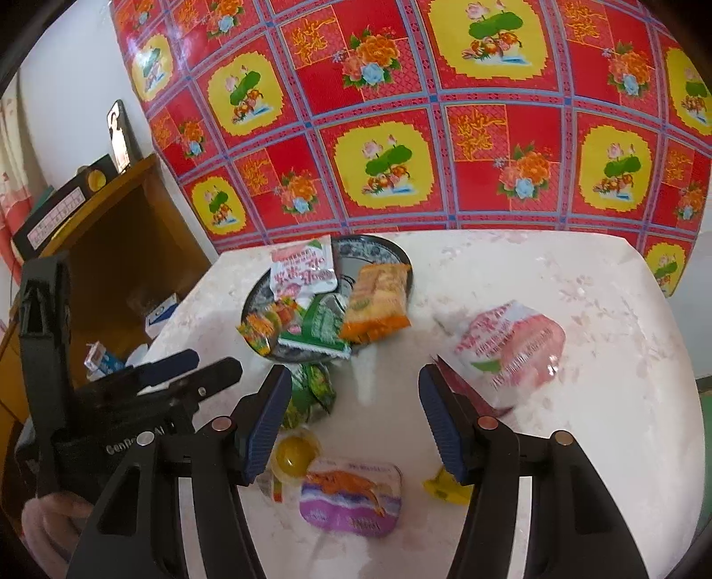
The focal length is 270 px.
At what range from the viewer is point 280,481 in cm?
14.8

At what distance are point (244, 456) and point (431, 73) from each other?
317 mm

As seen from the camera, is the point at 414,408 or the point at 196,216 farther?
the point at 196,216

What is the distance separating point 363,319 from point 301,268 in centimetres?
11.4

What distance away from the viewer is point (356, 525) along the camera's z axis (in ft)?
0.36

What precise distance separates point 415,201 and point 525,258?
14.8cm

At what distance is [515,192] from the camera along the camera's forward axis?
0.852ft

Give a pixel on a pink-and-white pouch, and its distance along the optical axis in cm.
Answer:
[511, 348], 14.2 cm

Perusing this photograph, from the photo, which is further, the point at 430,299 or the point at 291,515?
the point at 430,299

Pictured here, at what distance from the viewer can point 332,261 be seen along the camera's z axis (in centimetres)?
26.5

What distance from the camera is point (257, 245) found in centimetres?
45.0

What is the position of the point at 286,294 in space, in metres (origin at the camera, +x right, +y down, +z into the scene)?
(-0.068, -0.004, 0.265)

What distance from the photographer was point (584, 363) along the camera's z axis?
141 millimetres

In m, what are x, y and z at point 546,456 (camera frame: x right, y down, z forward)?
(0.056, 0.047, 0.056)

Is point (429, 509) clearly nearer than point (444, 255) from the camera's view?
Yes

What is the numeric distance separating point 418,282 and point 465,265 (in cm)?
5.1

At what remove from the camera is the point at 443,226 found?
326 millimetres

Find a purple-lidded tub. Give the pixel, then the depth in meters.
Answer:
(349, 498), 0.123 meters

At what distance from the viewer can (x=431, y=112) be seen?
0.23 metres
